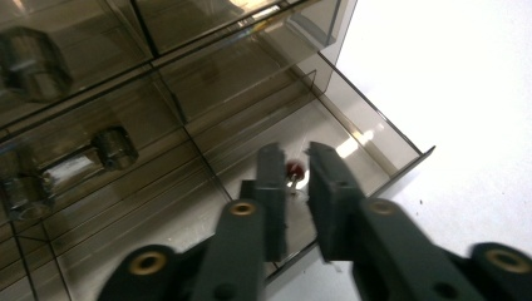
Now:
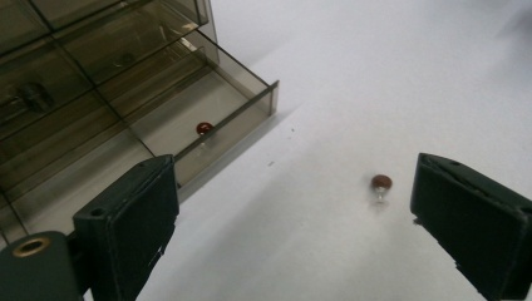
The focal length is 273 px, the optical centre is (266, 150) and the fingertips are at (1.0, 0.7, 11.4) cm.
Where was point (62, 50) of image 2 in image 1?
[159, 82]
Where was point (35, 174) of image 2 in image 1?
[92, 221]
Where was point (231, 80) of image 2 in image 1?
[339, 115]
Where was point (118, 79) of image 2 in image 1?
[211, 115]
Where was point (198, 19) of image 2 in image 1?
[327, 40]
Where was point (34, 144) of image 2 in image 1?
[101, 187]
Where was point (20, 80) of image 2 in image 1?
[99, 124]
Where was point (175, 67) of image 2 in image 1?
[271, 93]
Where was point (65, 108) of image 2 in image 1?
[146, 150]
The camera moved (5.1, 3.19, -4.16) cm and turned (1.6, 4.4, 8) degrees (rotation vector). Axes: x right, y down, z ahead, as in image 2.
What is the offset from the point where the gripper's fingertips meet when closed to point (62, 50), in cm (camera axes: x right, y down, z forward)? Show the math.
In image 1: (159, 82)
Lens distortion: small
Without the rotation = (159, 82) rotated by (-1.6, -4.4, -8) degrees = (127, 105)
Shift in x = 127 − 62 = 65 px
Pixels from centre = 127 − 266 = -139 px
Depth = (focal length × move right − pixels from centre × move ahead) ÷ shift = (273 × 5.1 − (-139) × (-4.16)) ÷ 65 = (1392.3 − 578.24) ÷ 65 = 814.06 ÷ 65 = 12.5 cm
Right of the camera ≈ -9.5 cm
Down from the camera ≈ -4.6 cm
From the fingertips = (right, down, depth) − fingertips = (-9.5, -4.6, 12.5) − (1.0, 0.7, 11.4) = (-10.5, -5.3, 1.1) cm
Would closing now pinch that exact spot? no
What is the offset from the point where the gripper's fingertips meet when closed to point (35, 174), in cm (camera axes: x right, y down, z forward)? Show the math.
In image 1: (92, 221)
Lens distortion: small
Without the rotation = (92, 221) rotated by (-1.6, -4.4, -8) degrees = (72, 260)
Shift in y = 260 − 174 = 86 px
Pixels from centre = 260 − 150 = 110 px
Depth = (focal length × move down − pixels from centre × move ahead) ÷ shift = (273 × 3.19 − 110 × (-4.16)) ÷ 86 = (870.87 − (-457.6)) ÷ 86 = 1328.47 ÷ 86 = 15.4 cm
Right of the camera = (x − centre x) × depth ÷ focal length = (35 − 266) × 15.4 ÷ 273 = -13.0 cm
Down from the camera = (y − centre y) × depth ÷ focal length = (174 − 150) × 15.4 ÷ 273 = 1.4 cm
From the fingertips = (right, down, depth) − fingertips = (-13.0, 1.4, 15.4) − (1.0, 0.7, 11.4) = (-14.0, 0.7, 4.0) cm
Would closing now pinch that exact spot? no
